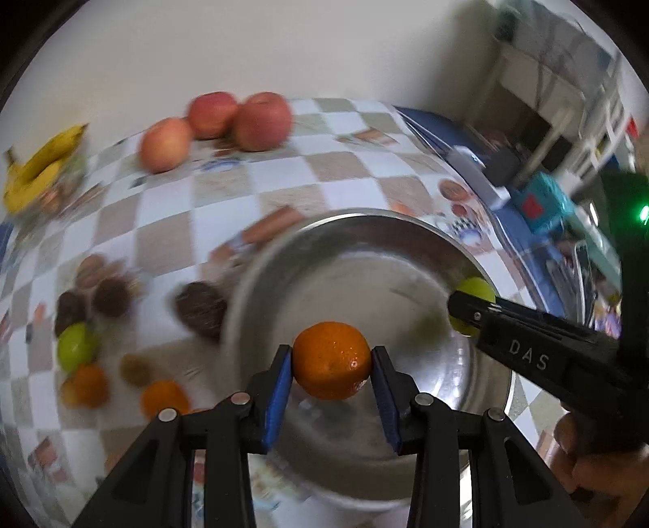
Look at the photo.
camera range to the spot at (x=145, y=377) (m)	0.139
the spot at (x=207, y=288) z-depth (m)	0.164
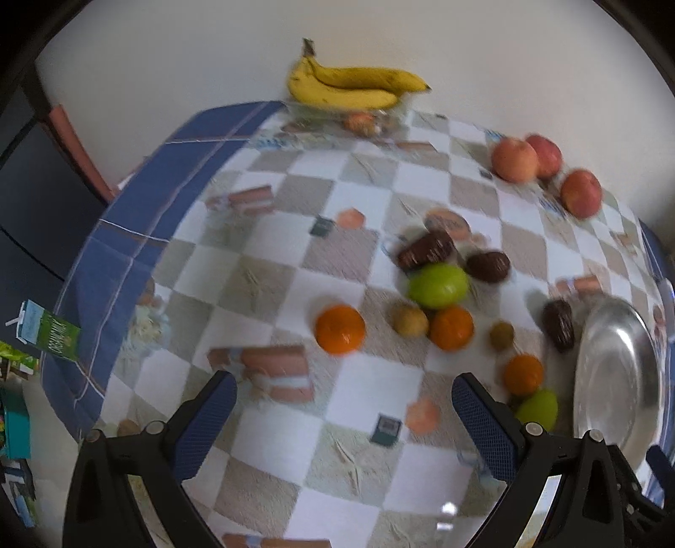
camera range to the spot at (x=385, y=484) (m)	0.162
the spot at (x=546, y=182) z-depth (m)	0.296
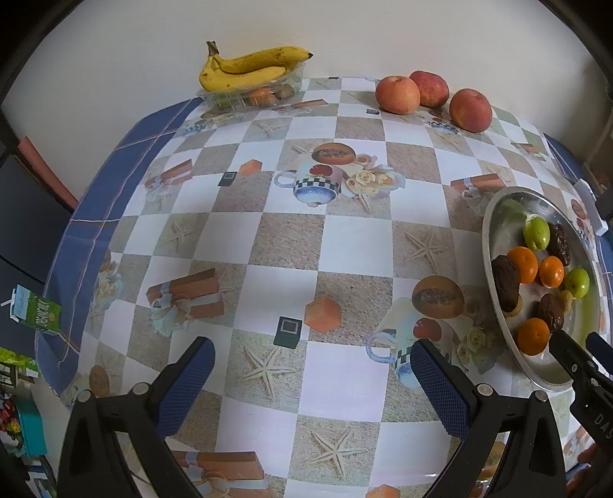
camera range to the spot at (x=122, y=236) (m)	0.260
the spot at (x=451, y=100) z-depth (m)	0.259
